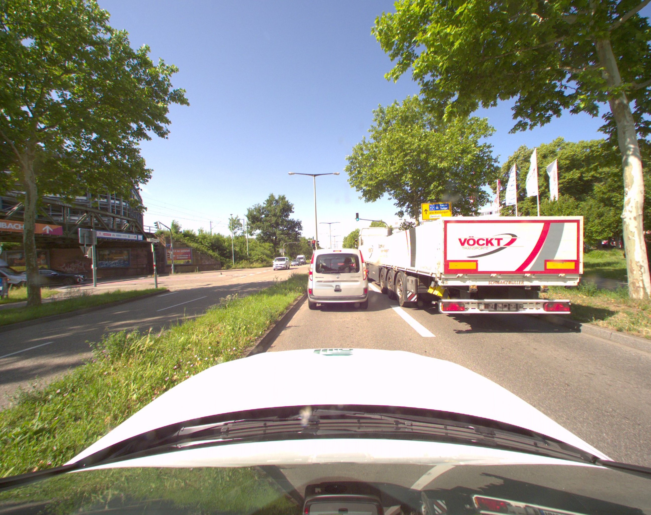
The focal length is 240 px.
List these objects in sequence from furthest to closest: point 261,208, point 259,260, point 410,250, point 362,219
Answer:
point 261,208, point 259,260, point 362,219, point 410,250

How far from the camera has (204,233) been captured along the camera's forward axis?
154 ft

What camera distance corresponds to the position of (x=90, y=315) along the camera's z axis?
28.0 feet

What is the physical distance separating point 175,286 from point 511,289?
21078mm

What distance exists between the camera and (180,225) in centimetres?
4382

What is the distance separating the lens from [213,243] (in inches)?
1808

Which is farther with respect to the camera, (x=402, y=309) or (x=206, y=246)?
(x=206, y=246)

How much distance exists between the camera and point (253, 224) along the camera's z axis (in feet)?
239

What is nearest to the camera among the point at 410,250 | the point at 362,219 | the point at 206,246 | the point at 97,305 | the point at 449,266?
the point at 449,266

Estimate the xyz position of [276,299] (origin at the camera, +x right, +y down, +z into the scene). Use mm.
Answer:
(-1628, 1290, 7403)

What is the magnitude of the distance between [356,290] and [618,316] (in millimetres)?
5062

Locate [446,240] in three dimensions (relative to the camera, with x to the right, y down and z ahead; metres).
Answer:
(2.14, -0.29, 4.47)

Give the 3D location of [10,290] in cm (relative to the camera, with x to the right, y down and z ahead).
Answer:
(-1645, 172, 1254)

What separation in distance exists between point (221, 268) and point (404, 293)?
42817 millimetres

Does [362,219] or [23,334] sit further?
[362,219]

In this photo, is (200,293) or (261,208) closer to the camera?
(200,293)

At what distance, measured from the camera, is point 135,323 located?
673cm

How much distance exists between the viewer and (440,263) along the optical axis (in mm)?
4470

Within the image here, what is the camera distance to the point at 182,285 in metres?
19.1

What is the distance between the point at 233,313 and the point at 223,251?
149ft

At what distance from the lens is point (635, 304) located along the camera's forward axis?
5.36 metres

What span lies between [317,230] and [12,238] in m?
34.5

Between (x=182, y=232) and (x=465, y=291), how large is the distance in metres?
48.2
